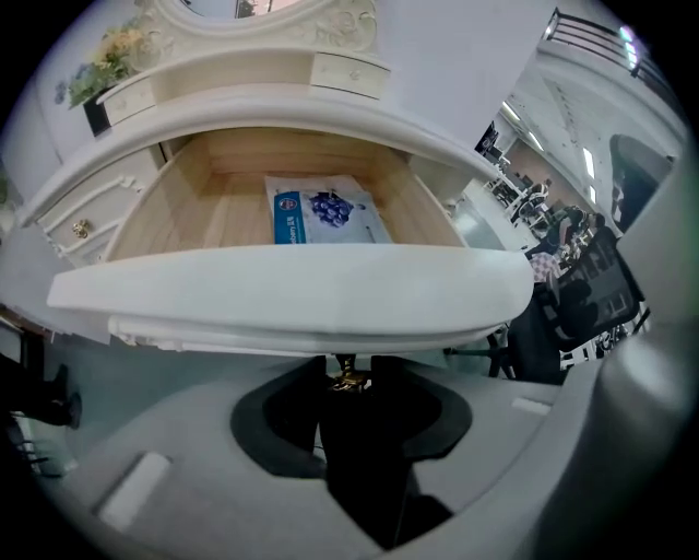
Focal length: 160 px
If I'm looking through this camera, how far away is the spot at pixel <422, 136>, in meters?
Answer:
0.143 m
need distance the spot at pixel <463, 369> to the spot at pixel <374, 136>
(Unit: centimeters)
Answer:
128.7 cm
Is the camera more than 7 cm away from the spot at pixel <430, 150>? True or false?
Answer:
true
